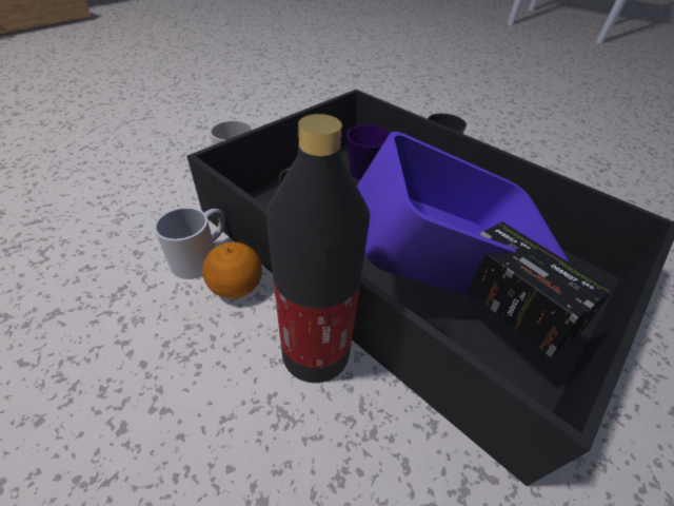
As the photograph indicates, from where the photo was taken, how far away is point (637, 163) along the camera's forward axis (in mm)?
855

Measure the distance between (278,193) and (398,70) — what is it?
3.614ft

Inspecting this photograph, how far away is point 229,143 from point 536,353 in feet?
1.82

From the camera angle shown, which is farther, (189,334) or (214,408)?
(189,334)

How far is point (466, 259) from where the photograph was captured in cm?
41.3

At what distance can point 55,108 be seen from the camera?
2.958 feet

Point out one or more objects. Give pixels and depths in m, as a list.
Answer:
- box (537, 290): 0.366 m
- bin (448, 201): 0.557 m
- cup (362, 153): 0.689 m
- bottle (317, 253): 0.282 m

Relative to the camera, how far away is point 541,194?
608 millimetres

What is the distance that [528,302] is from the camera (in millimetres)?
382

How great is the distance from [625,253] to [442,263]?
35.9cm

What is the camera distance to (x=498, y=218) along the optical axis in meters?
0.57

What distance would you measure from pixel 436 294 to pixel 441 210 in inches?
5.19

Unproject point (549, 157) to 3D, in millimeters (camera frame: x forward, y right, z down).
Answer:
(855, 498, -224)

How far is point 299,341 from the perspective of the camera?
380 mm

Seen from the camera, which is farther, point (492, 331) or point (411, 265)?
point (492, 331)

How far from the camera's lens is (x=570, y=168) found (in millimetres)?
826

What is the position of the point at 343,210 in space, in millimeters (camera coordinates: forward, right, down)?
(276, 5, -32)

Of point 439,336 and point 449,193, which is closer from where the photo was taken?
point 439,336
